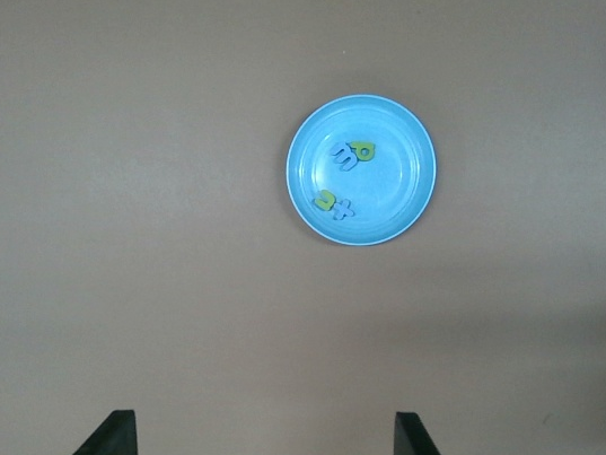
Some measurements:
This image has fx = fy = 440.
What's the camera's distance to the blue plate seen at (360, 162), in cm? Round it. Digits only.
60
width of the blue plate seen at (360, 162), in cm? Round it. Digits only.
20
